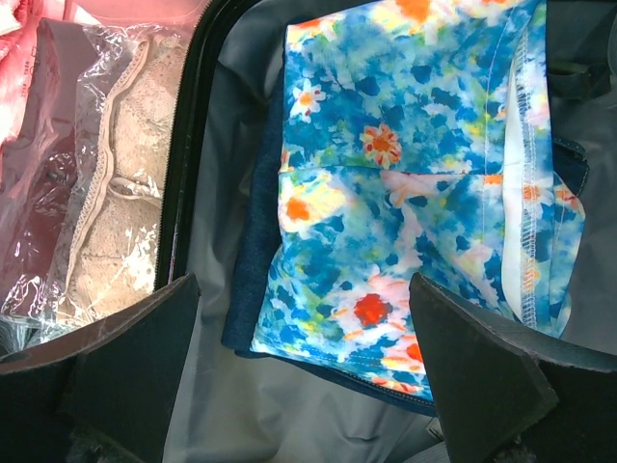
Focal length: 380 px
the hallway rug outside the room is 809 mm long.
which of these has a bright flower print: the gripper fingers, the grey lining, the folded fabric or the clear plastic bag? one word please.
fabric
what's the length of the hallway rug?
the hallway rug is 809 mm long.
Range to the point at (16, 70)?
0.381 metres
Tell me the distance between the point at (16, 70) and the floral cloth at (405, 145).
0.405 metres
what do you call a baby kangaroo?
a baby kangaroo is called a joey.
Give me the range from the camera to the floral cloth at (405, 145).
0.217 metres
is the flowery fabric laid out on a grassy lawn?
no, it's lying in an open suitcase or bag with a grey lining.
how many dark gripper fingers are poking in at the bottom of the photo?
there are two dark gripper fingers.
